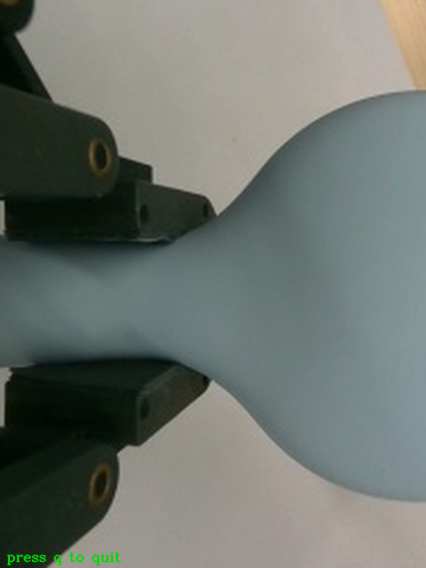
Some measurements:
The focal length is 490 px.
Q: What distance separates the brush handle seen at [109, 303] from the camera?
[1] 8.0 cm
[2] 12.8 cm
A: [1]
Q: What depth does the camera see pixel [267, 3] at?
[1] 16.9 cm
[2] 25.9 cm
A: [2]
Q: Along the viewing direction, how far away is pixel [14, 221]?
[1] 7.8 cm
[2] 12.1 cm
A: [1]
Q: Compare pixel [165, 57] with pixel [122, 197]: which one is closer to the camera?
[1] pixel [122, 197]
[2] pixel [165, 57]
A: [1]
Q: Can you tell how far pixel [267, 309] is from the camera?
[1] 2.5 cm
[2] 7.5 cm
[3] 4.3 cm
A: [2]
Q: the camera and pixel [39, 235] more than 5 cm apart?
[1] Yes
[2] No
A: [1]
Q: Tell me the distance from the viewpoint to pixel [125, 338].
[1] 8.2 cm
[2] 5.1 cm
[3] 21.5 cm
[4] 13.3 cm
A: [1]
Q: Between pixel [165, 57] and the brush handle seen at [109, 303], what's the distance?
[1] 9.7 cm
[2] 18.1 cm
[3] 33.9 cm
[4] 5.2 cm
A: [2]
